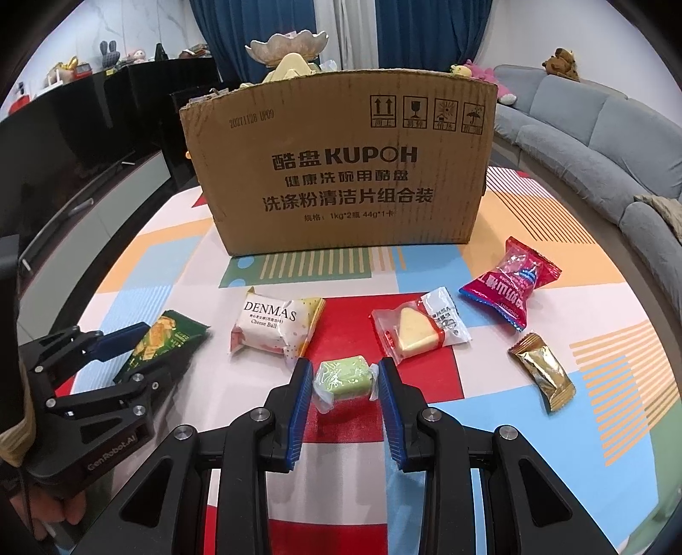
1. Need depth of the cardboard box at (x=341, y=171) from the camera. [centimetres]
17.5 centimetres
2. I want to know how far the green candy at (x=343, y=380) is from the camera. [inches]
4.4 inches
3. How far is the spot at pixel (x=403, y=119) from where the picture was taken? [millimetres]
143 millimetres
